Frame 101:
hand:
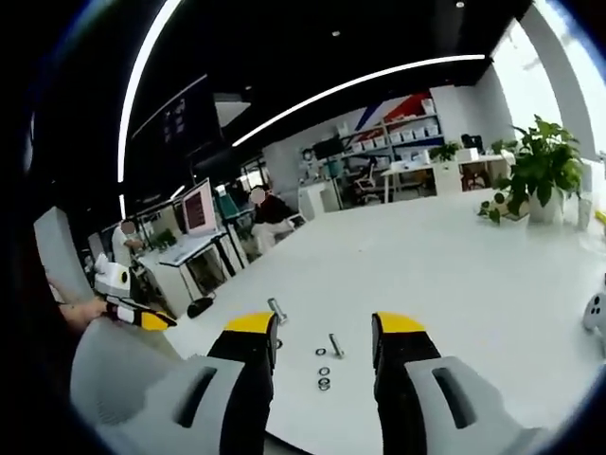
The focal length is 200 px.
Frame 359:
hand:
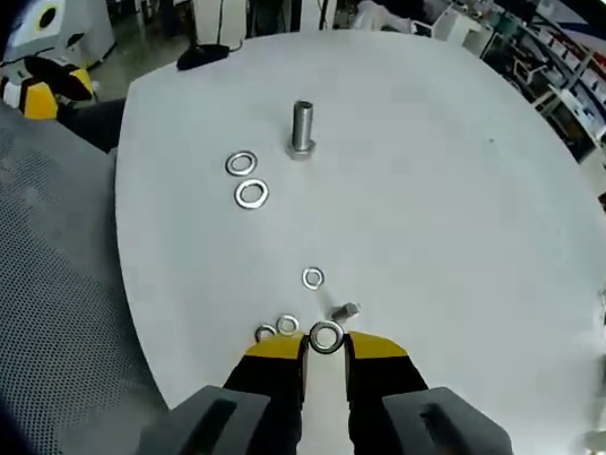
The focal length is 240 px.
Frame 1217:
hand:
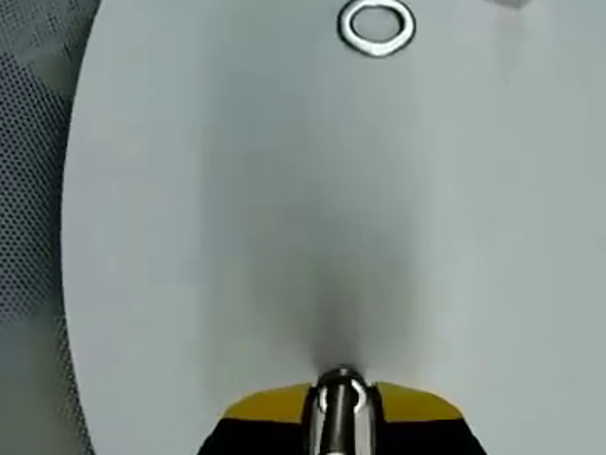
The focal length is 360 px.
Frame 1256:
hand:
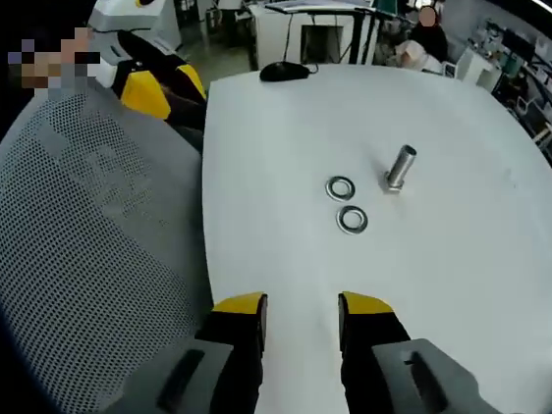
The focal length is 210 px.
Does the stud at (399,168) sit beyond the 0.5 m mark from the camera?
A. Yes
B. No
B.
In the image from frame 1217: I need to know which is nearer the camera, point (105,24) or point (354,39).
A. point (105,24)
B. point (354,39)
B.
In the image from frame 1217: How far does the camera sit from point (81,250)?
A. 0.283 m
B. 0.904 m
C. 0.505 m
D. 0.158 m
D.
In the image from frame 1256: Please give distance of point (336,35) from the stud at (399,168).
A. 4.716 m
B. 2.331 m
B.
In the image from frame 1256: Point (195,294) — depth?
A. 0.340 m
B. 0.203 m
B.
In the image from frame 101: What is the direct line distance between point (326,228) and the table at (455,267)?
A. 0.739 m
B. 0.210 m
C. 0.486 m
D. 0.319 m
A.
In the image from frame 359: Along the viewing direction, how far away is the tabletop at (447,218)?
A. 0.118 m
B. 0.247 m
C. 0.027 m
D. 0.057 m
B.
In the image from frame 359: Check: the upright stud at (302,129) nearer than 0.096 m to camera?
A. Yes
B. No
B.
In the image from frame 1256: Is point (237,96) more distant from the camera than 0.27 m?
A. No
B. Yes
B.
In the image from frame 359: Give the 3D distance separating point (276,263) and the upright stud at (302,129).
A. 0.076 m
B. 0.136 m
B.
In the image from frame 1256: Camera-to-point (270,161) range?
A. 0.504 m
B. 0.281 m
B.
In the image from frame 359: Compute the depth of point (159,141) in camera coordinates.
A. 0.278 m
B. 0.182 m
A.
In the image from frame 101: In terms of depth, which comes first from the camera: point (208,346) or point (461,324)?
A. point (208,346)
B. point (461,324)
B.
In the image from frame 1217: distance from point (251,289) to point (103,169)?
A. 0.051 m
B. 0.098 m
B.
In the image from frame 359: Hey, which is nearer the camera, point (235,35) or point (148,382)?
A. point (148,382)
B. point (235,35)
A.
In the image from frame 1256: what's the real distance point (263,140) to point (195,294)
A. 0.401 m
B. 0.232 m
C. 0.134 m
B.
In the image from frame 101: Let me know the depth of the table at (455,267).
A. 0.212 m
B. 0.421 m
B.
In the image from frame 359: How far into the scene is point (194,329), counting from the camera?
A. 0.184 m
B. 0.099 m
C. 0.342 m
A.
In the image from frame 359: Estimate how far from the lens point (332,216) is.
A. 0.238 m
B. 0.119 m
A.
